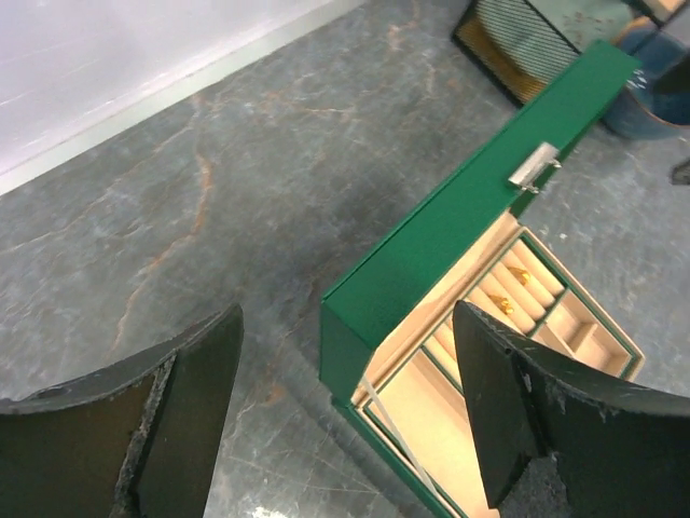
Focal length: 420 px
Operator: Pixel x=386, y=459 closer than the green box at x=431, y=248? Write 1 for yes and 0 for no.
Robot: 0
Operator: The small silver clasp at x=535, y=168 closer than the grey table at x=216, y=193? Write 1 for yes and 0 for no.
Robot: 1
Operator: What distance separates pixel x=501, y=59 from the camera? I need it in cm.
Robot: The depth is 49.2 centimetres.
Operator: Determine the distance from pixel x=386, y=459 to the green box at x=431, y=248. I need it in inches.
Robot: Close to 9.4 inches.
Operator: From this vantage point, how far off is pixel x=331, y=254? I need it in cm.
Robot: Estimated at 39.7 centimetres.
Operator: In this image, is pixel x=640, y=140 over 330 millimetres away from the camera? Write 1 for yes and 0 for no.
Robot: 1
